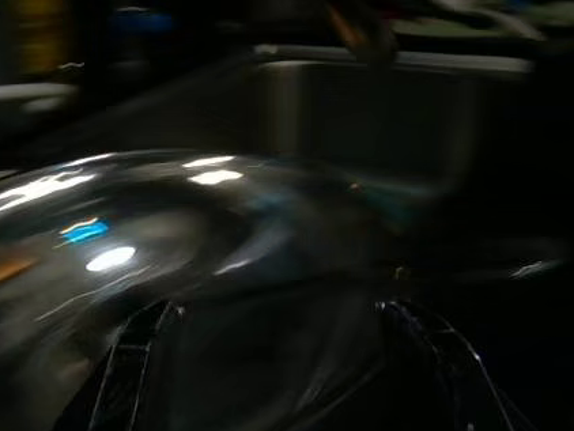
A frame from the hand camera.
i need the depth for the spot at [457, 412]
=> 76 mm
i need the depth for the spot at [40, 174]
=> 211 mm
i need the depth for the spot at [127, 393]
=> 77 mm
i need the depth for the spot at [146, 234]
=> 200 mm
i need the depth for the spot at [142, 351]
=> 84 mm
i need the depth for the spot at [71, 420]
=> 74 mm
